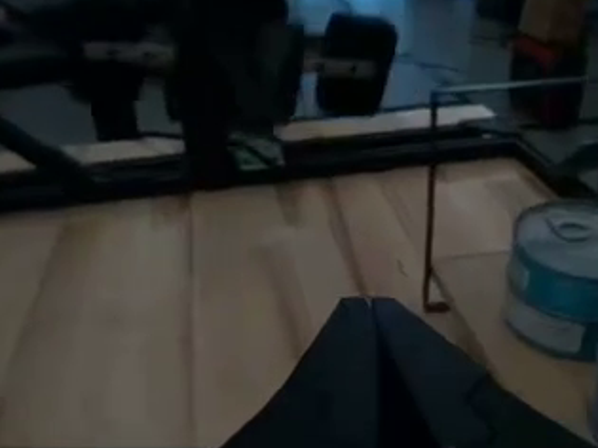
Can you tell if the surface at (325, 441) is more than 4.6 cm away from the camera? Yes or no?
yes
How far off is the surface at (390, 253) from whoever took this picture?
around 57.0 cm
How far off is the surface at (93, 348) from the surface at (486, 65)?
around 364.9 cm
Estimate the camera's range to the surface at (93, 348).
around 47.6 cm
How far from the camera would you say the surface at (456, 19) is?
around 445.9 cm
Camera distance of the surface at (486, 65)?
around 371.6 cm
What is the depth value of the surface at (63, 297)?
around 53.6 cm
